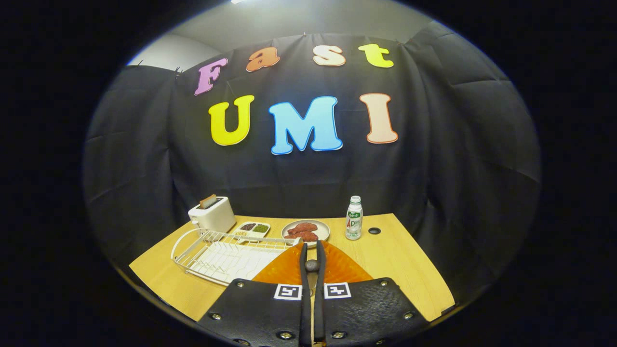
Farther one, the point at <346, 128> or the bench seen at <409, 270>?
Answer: The point at <346, 128>.
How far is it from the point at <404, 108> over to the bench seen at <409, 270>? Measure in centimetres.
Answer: 81.3 cm.
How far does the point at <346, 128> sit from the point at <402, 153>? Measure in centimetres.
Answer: 31.4 cm.
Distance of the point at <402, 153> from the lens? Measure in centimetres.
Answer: 69.1 cm.
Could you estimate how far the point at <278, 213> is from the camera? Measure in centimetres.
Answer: 82.7 cm.
